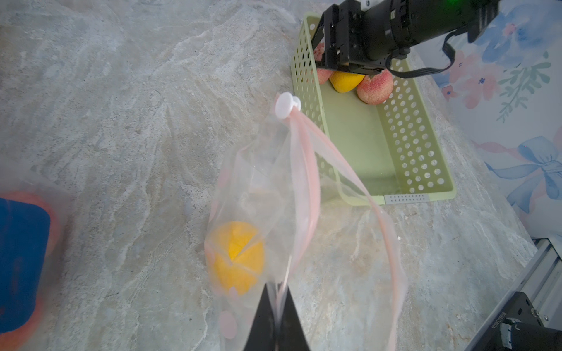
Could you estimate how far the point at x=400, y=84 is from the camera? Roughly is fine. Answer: In this image, the depth of the point at x=400, y=84 is roughly 37 centimeters.
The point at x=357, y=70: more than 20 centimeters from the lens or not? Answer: yes
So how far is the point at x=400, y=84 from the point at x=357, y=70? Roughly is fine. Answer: The segment joining the point at x=400, y=84 and the point at x=357, y=70 has a length of 15 centimeters.
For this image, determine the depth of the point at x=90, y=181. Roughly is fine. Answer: The z-distance from the camera to the point at x=90, y=181 is 22 centimeters.
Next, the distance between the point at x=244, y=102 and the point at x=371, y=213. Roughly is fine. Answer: The straight-line distance between the point at x=244, y=102 and the point at x=371, y=213 is 28 centimeters.
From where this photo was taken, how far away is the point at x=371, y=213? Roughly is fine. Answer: Relative to the camera, the point at x=371, y=213 sits at a depth of 34 centimeters.
